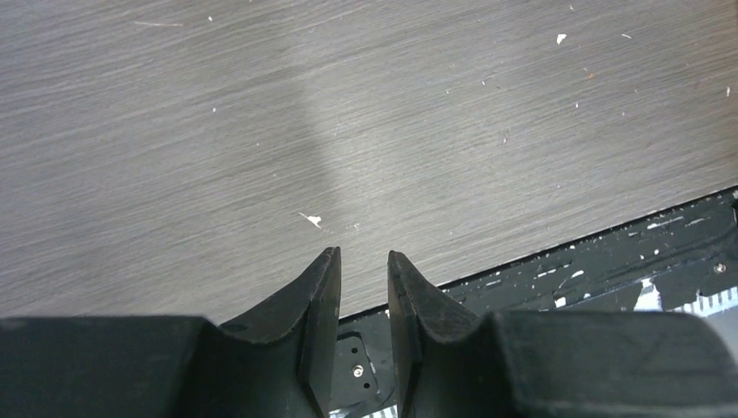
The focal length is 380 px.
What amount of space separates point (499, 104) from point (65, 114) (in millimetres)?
373

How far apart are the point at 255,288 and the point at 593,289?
0.341m

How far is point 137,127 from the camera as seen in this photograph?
0.315m

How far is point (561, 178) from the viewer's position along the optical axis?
0.364m

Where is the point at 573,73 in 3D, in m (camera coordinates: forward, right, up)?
(0.348, 0.191, 0.129)

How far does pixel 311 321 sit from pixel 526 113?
0.335m

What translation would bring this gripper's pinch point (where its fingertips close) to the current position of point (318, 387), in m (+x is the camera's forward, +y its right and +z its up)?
(-0.063, -0.009, -0.023)

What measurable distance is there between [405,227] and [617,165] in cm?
22.0

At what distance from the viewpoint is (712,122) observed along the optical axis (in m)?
0.372

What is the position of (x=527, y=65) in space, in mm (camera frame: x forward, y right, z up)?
(342, 146, 133)

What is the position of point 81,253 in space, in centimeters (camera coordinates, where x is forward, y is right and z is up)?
(32.7, -25.3, -3.7)

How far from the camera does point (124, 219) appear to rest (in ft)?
1.070

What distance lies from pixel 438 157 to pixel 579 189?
0.483 ft

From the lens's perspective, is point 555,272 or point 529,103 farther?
point 555,272

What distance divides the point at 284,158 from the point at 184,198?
9.4cm

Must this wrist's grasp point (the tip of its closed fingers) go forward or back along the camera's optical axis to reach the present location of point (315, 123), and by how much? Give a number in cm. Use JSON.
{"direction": "forward", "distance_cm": 18.0}

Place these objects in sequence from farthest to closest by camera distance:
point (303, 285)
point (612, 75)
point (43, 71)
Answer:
point (612, 75), point (43, 71), point (303, 285)

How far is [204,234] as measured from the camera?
33.5cm

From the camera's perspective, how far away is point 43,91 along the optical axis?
302mm

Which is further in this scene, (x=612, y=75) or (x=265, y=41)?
(x=612, y=75)

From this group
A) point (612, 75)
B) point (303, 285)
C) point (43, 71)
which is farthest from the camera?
point (612, 75)

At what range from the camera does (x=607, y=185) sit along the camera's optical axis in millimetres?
370

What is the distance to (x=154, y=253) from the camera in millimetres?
334

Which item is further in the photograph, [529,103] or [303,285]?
[529,103]

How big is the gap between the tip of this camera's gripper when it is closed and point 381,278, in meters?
0.217

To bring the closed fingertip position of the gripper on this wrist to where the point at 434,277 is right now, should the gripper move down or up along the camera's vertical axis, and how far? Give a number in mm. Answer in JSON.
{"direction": "down", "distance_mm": 46}

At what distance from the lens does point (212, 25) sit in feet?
1.010
